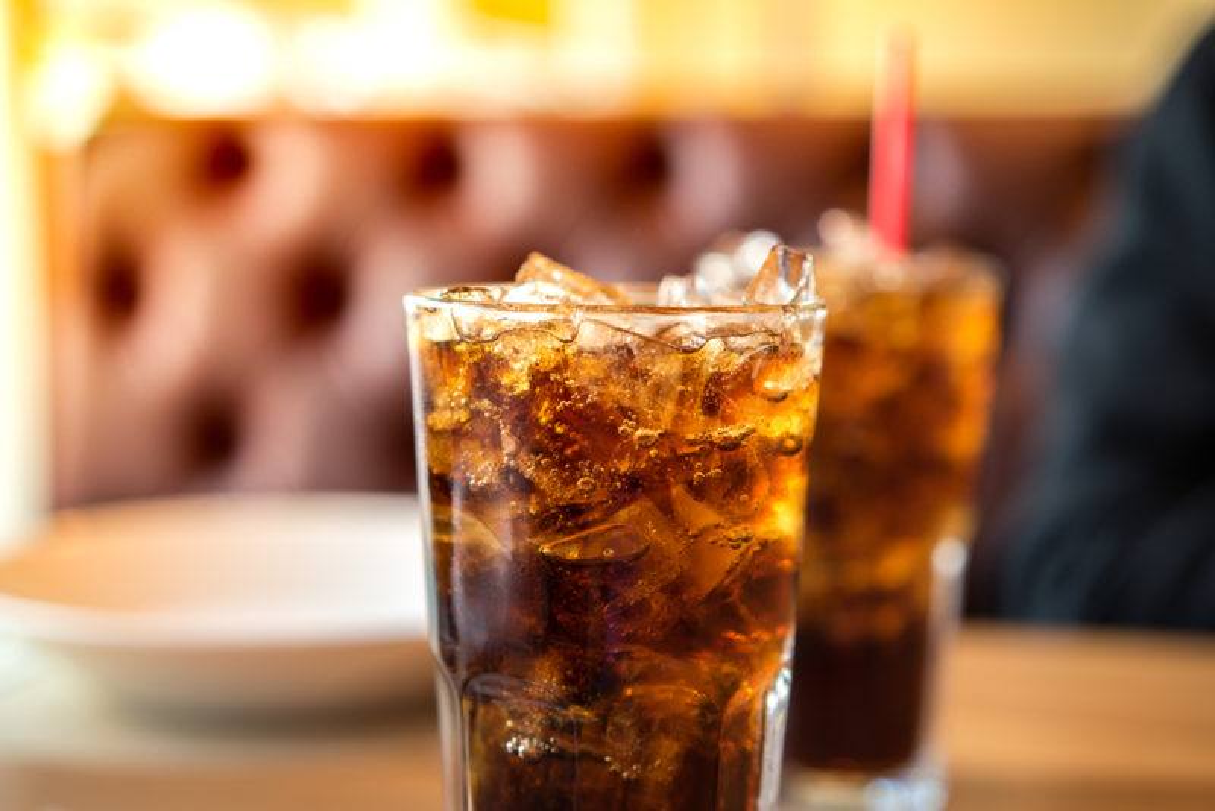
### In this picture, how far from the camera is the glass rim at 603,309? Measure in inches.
16 inches

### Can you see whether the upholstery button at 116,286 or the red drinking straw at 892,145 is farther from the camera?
the upholstery button

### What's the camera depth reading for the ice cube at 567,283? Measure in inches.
17 inches

